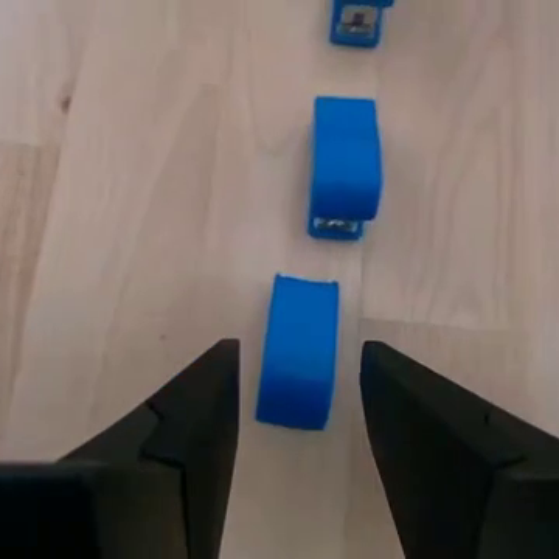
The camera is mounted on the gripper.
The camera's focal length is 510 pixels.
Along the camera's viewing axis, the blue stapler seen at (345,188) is 13 centimeters out.
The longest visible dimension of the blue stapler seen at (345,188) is 4 centimeters.
